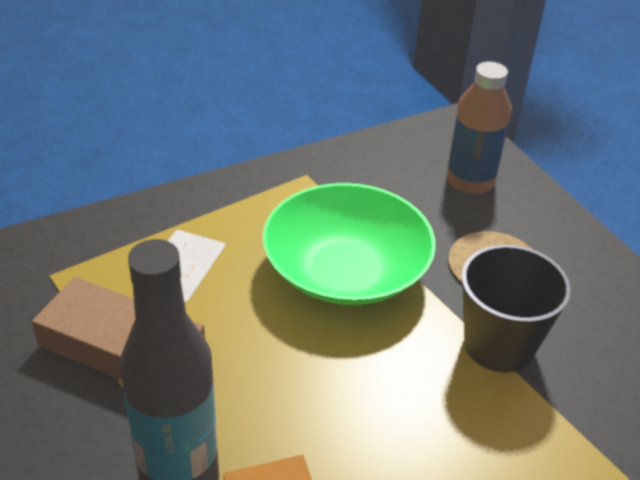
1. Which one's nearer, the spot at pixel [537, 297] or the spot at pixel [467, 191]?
the spot at pixel [537, 297]
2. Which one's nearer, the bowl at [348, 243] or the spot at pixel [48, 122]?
the bowl at [348, 243]
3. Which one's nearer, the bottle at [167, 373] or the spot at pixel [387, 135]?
the bottle at [167, 373]
